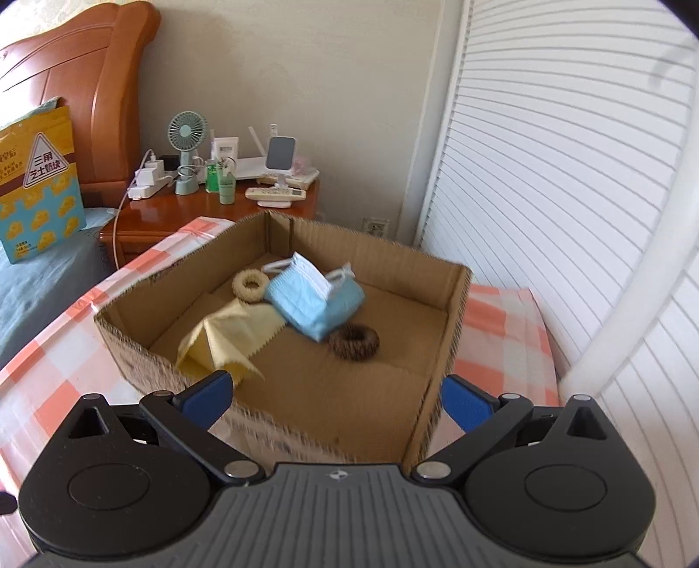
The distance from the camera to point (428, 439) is 16 cm.
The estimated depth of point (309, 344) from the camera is 29 cm.
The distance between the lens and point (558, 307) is 37 cm.
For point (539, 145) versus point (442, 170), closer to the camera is point (539, 145).
